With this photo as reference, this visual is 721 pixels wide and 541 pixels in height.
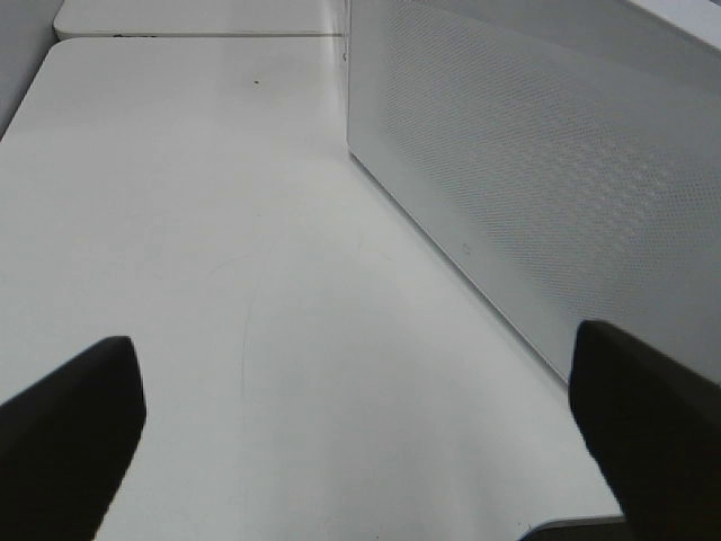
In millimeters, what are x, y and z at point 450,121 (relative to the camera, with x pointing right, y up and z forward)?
(64, 87, 390)

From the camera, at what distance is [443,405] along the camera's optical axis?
385mm

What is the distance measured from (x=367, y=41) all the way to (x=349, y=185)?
0.449 ft

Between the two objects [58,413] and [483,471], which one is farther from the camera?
[483,471]

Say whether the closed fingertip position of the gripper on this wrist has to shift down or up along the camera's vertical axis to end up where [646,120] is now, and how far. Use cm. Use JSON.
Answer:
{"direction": "up", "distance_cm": 8.9}

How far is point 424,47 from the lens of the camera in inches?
15.14

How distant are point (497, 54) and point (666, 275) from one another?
15.3cm

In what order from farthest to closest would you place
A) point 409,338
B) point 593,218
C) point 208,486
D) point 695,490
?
1. point 409,338
2. point 208,486
3. point 593,218
4. point 695,490

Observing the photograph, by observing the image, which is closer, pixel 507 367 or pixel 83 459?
pixel 83 459

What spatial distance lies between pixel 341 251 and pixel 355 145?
121 millimetres

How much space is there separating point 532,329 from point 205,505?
0.249 m

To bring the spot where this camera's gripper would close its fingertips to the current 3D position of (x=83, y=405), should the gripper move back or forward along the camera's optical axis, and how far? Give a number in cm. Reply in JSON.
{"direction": "back", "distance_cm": 2.3}

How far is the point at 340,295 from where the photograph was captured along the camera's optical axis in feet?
1.456

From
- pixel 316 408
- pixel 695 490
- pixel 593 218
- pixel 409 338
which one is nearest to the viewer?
pixel 695 490

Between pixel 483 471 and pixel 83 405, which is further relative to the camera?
pixel 483 471

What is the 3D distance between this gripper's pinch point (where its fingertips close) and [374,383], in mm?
281

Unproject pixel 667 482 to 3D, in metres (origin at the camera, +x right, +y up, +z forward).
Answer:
(0.050, -0.038, 0.090)

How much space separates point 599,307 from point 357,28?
28.2 cm

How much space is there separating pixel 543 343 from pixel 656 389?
323 millimetres

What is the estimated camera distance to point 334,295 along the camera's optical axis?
44.4 centimetres

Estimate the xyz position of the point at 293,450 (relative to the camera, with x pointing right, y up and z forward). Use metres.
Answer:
(-0.042, -0.133, 0.362)

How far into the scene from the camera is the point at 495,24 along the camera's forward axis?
31.9cm

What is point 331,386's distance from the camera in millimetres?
392

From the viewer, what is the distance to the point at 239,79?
2.114ft

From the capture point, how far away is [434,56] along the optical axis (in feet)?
1.241

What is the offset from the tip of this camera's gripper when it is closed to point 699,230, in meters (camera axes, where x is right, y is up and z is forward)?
(0.155, 0.039, 0.135)

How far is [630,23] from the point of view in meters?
0.246
